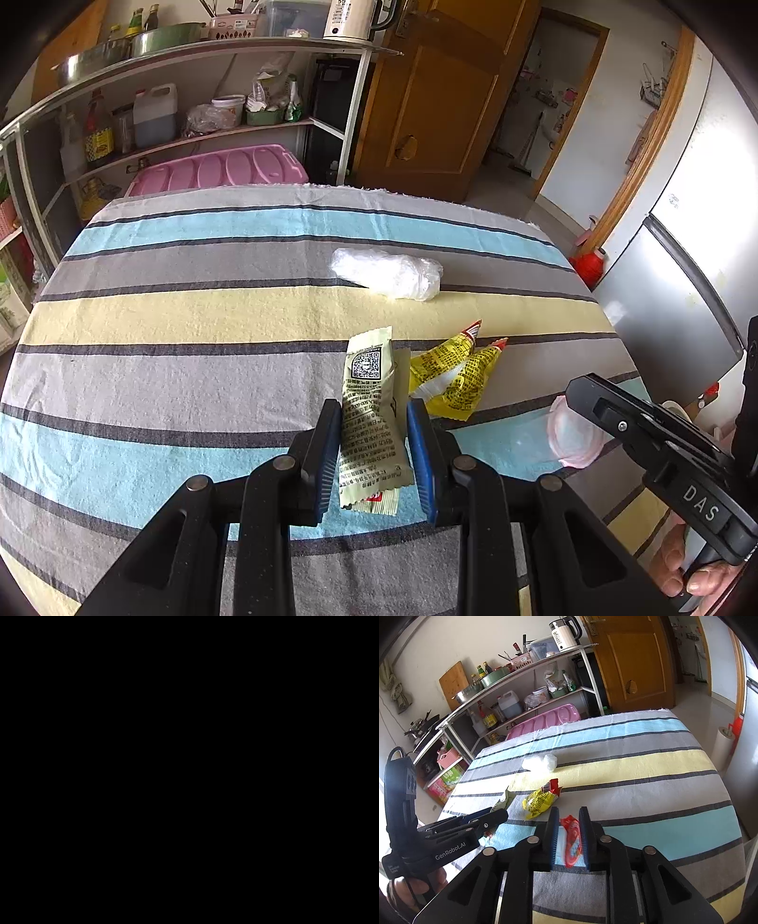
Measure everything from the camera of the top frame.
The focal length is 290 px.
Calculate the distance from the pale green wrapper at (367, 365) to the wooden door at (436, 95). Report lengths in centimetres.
Estimated: 125.7 cm.

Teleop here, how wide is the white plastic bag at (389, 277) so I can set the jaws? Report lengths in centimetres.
Roughly 2.8 cm.

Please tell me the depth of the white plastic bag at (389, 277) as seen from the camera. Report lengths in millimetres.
Estimated at 188 mm.

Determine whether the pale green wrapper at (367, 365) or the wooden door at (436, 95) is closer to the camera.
The pale green wrapper is closest.

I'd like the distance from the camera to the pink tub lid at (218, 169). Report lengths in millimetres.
The depth is 658 mm.

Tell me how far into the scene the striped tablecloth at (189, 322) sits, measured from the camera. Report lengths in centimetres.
About 15.0 cm.

